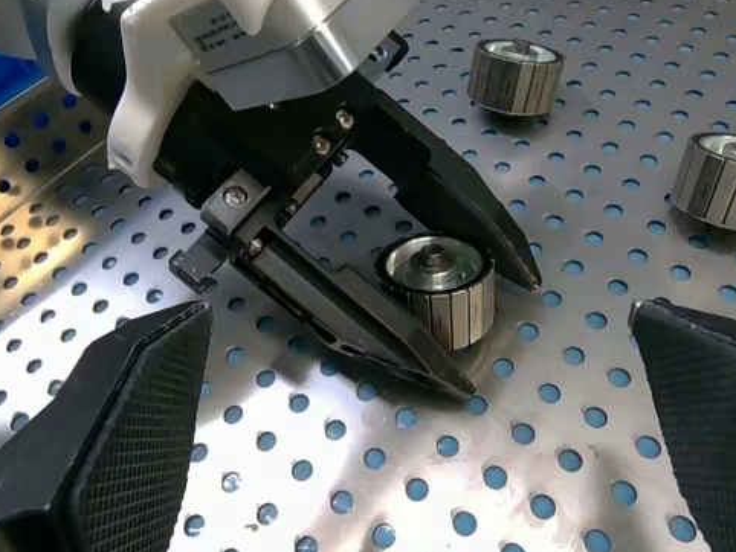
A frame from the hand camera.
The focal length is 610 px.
Point (116, 450) vs point (506, 227): is the first one nearer the camera? Reply YES or NO. YES
I want to know how far point (506, 227) is from point (361, 444). Roughly is fine. Tell me briefly. Approximately 8 cm.
Depth estimate for point (103, 356), please. Roughly is fine. Tell me briefly. Point (103, 356) sits about 8 cm away.
Please compare point (361, 444) and point (547, 183) and say which is nearer to the camera. Tell me briefly. Point (361, 444) is the nearer one.
Along the viewing direction, how far away is point (391, 154)? Roughly is fine. Tell me briefly. Roughly 19 cm from the viewpoint.
Compute the depth of point (379, 459) in camera coordinates. Roughly is fine. Tell me briefly. It's about 17 cm away.
